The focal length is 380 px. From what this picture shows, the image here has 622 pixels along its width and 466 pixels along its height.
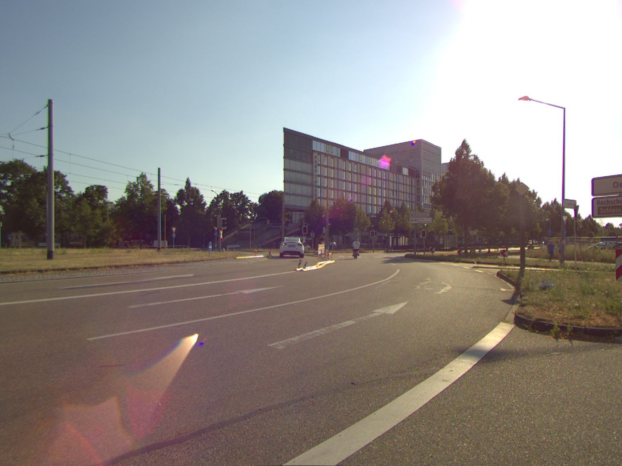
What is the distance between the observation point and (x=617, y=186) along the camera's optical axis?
9379 millimetres

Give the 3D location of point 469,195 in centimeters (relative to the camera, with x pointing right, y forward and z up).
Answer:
(2091, 5077, 474)

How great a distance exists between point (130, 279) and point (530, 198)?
77677 millimetres

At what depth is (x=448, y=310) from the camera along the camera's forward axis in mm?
7799

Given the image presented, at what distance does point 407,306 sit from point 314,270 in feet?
26.7

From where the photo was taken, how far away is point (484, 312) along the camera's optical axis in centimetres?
772

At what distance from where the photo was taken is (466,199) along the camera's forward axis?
49002 millimetres

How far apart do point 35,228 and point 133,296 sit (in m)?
82.5

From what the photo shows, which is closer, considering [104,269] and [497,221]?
[104,269]

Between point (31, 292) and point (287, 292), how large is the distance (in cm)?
634

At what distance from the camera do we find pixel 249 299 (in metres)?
8.63

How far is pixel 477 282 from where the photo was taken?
1315 centimetres

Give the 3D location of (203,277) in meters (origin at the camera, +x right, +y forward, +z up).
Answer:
(-3.59, 12.72, -1.44)

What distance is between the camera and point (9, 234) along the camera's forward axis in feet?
229

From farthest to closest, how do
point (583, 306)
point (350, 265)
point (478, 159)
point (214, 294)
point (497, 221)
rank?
point (497, 221) > point (478, 159) > point (350, 265) > point (214, 294) > point (583, 306)

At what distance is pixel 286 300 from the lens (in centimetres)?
844

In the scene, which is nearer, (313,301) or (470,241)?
(313,301)

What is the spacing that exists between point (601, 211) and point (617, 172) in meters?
0.97

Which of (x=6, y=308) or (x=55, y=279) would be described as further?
(x=55, y=279)

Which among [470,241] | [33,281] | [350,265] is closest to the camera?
[33,281]

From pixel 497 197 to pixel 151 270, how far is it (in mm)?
45055

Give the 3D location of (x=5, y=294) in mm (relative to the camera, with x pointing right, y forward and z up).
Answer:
(-7197, 8917, -1405)

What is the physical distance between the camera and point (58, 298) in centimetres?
851
